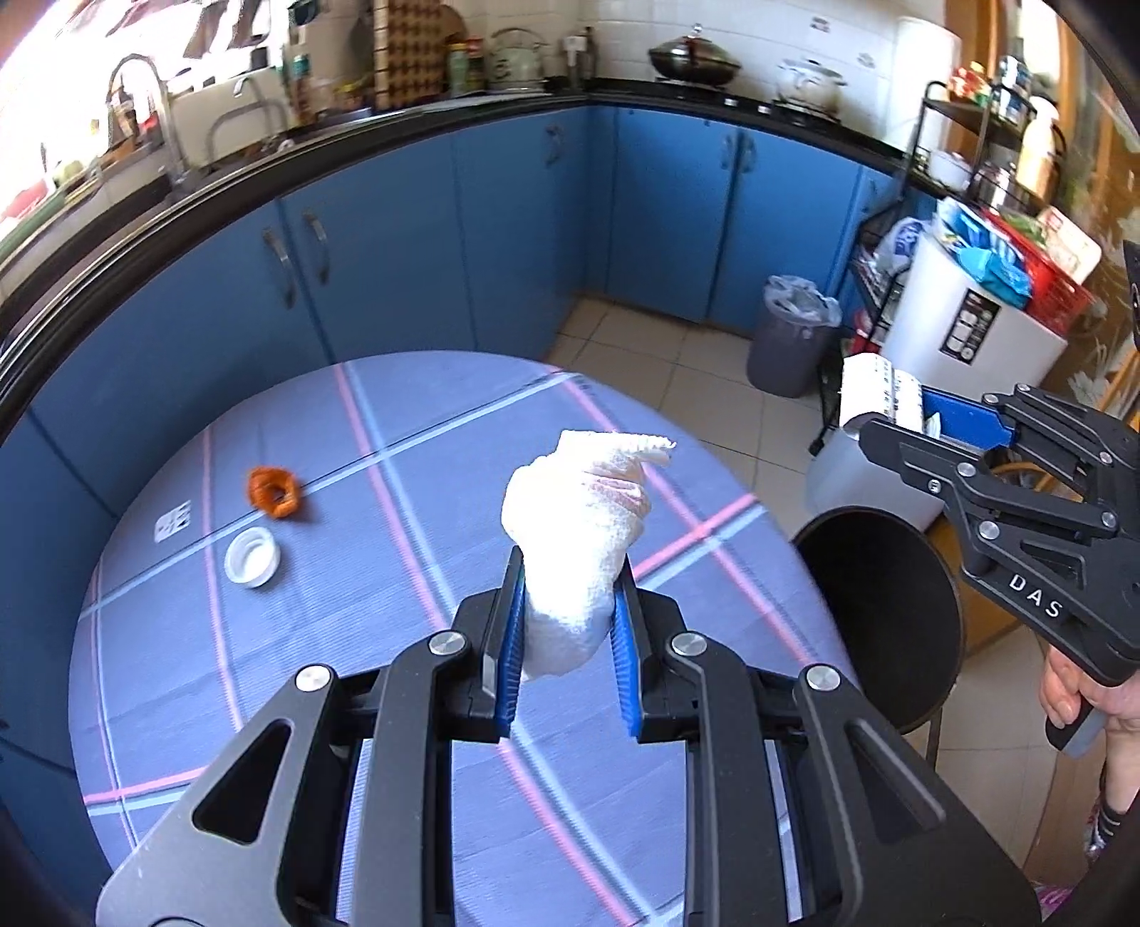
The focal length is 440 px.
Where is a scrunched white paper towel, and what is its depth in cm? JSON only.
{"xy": [576, 510], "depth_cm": 10.5}
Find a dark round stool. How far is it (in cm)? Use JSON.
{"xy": [888, 590], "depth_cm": 37.4}
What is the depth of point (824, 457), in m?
0.951
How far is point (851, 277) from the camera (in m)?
1.000
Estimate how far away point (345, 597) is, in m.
0.227
